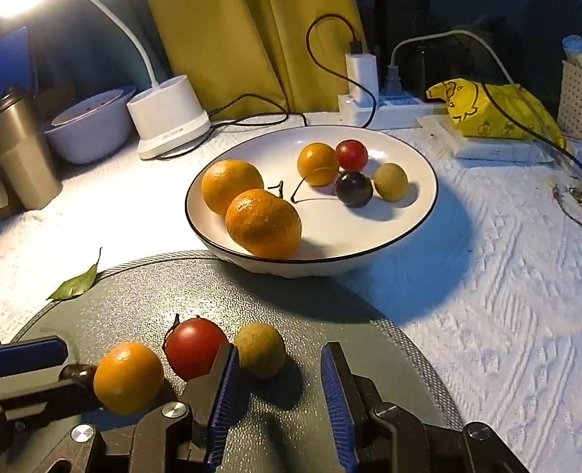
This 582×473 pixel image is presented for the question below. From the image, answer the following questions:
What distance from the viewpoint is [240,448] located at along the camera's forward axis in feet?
0.36

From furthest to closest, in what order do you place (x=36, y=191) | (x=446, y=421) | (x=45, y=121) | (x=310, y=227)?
(x=45, y=121), (x=36, y=191), (x=310, y=227), (x=446, y=421)

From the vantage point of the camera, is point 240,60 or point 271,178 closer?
point 271,178

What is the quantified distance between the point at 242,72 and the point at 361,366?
386 mm

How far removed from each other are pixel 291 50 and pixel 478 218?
29.5cm

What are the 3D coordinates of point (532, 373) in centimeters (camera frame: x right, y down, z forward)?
(12.4, 6.5, 11.2)

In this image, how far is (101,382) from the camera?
4.33 inches

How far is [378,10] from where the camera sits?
34.1cm

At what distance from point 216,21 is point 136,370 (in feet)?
1.27

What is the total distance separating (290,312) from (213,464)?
10.6 cm

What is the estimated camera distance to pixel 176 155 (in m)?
0.35

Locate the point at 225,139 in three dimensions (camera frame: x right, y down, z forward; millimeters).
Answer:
(-80, -120, 368)

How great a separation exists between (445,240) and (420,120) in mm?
191

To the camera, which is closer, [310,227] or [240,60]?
[310,227]

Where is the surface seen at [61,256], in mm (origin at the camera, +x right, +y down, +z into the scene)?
(-213, 13, 234)

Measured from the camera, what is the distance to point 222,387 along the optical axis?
0.09 m

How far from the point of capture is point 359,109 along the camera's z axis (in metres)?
0.33

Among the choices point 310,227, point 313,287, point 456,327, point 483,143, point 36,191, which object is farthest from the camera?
point 36,191

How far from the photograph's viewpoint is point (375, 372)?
13.0 centimetres

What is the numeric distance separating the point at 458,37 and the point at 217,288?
0.33m

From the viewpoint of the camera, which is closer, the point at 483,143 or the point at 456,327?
the point at 456,327

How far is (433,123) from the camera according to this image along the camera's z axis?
30.0cm

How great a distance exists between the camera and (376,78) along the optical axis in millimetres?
322
